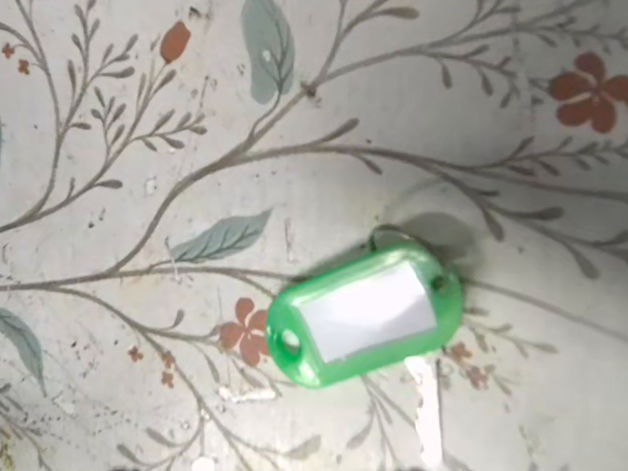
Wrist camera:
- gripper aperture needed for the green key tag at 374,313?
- 22 mm.
